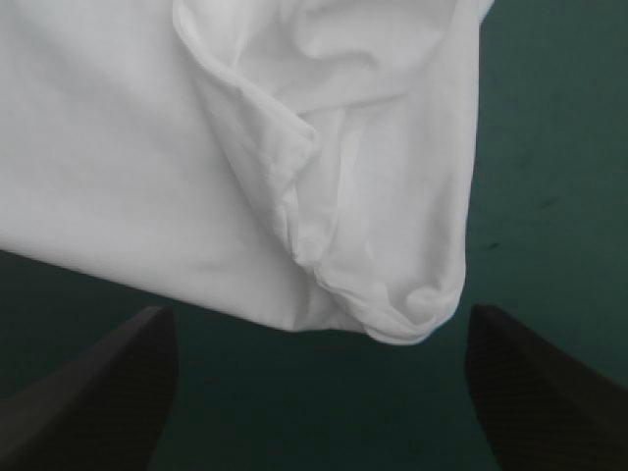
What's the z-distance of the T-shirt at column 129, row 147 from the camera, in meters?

0.233

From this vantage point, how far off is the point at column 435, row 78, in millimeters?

221

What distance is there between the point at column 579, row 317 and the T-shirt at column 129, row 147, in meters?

0.233

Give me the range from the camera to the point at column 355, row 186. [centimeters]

23.1

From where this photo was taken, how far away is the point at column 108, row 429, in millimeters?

87

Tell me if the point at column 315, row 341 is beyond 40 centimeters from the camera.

no

